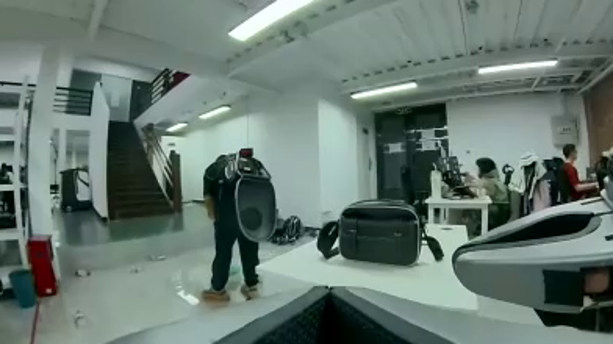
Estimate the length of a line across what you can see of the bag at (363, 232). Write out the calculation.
Physical size ≈ 33.3 cm
Edge pixels: (319, 232), (426, 232)
Apparent size = 426 - 319 = 107 px
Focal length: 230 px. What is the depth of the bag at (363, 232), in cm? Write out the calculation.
Distance = focal length * physical size / apparent size = 230 * 33.3 / 107 = 71.6 cm
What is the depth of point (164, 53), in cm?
259.7
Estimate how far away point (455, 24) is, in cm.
234.6
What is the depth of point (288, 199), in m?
4.279
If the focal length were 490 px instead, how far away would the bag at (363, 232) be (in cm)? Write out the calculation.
Distance = focal length * physical size / apparent size = 490 * 33.3 / 107 = 152.5 cm
